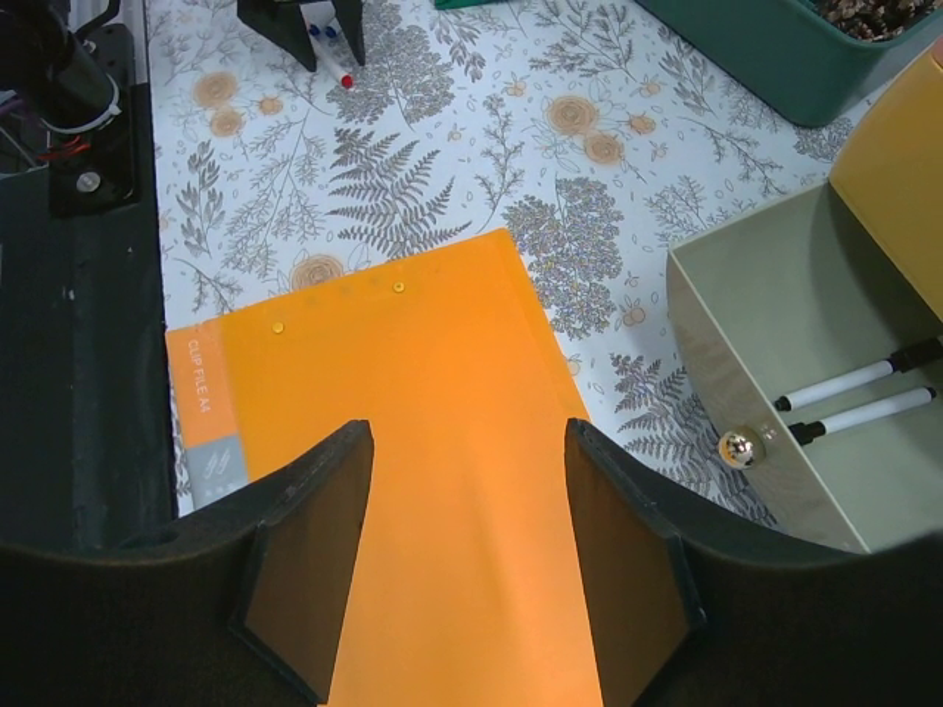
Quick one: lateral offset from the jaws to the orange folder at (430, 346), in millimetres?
27 mm left
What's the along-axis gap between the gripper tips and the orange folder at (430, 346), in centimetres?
17.4 cm
